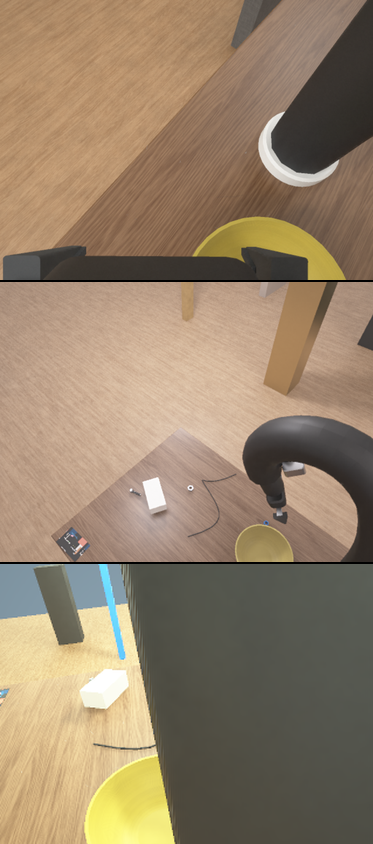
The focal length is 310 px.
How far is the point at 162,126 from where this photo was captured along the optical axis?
1.19 metres

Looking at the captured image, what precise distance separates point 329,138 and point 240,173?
11.6 centimetres

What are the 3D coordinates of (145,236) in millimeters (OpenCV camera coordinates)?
(-41, 98, 316)

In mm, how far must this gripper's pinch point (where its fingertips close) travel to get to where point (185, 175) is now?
183

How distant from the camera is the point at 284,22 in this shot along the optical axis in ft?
1.52

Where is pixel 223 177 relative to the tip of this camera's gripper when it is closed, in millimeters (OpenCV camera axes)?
(53, -16, 185)

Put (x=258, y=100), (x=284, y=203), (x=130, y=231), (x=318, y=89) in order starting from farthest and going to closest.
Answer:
(x=258, y=100)
(x=284, y=203)
(x=130, y=231)
(x=318, y=89)

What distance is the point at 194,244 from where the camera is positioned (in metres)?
0.32

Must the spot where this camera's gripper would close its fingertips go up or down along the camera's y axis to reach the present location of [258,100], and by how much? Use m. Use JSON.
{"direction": "up", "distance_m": 0.110}

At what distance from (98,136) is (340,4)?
34.95 inches

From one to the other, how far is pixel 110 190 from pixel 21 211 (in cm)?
83.3

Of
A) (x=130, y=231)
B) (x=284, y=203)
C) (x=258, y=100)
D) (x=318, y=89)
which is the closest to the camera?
(x=318, y=89)

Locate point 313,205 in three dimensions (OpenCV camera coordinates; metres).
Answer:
(0.141, 0.072, 0.345)

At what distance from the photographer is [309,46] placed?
447mm

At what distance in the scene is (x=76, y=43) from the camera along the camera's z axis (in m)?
1.32

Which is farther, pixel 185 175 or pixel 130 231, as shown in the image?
pixel 185 175

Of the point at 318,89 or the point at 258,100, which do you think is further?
the point at 258,100

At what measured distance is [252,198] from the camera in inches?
13.48

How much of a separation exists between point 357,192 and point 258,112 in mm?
145

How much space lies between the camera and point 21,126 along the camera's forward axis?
1137 millimetres

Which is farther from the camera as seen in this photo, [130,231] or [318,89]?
[130,231]

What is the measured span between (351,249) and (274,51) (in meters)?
0.27

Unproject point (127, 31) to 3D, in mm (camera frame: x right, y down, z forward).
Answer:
(-261, -479, 1377)

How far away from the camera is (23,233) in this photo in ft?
3.22

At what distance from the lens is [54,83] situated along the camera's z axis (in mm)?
1229

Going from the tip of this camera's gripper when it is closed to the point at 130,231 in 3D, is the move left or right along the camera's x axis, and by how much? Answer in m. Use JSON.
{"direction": "left", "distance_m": 0.045}

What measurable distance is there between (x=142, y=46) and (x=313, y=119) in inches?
46.72
